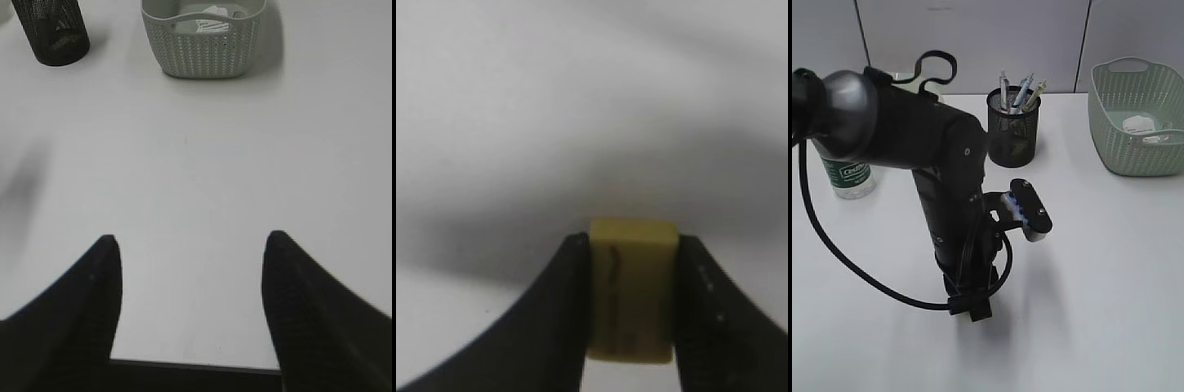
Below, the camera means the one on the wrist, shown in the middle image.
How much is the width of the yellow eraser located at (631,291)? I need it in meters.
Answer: About 0.018 m across.
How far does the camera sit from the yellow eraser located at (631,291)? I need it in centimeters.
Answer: The yellow eraser located at (631,291) sits about 10.7 cm away.
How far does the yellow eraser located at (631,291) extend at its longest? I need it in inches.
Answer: Roughly 1.3 in at its longest.
